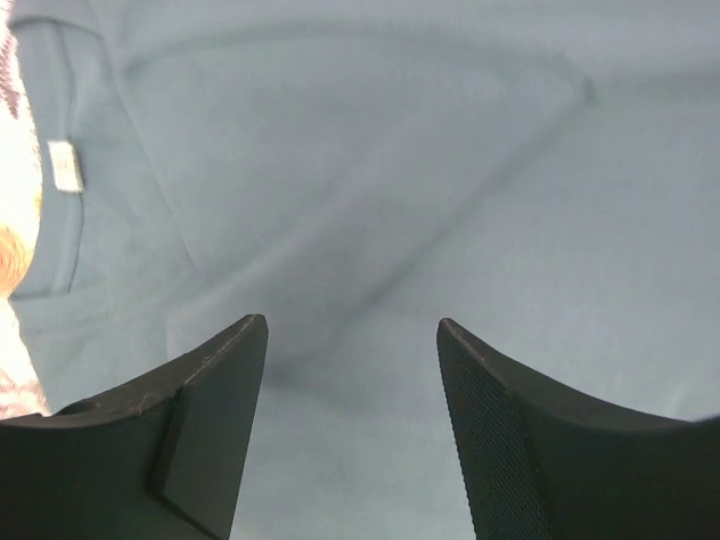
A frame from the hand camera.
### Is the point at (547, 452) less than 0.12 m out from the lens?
Yes

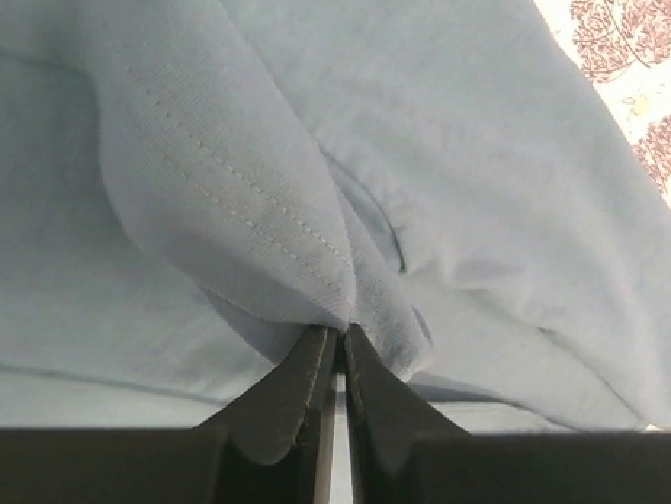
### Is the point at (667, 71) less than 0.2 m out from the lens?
No

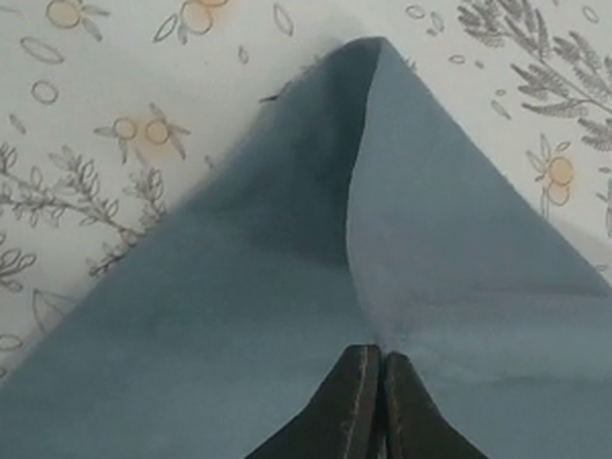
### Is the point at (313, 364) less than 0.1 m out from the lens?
No

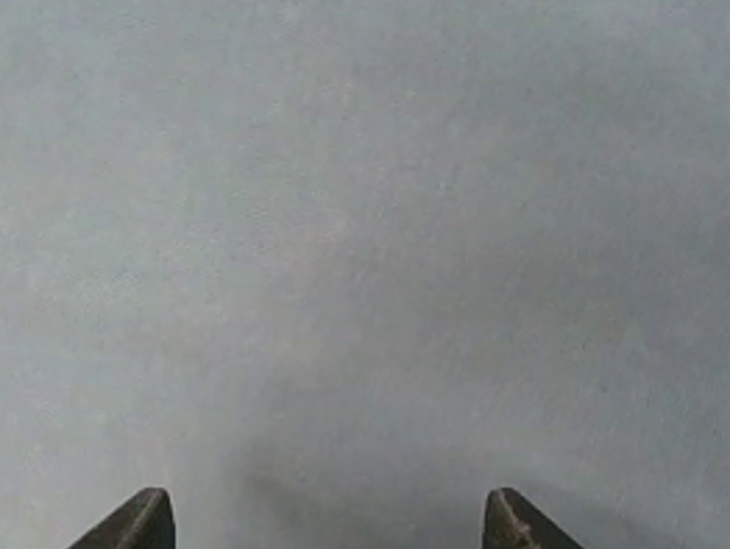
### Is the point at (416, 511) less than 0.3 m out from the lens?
Yes

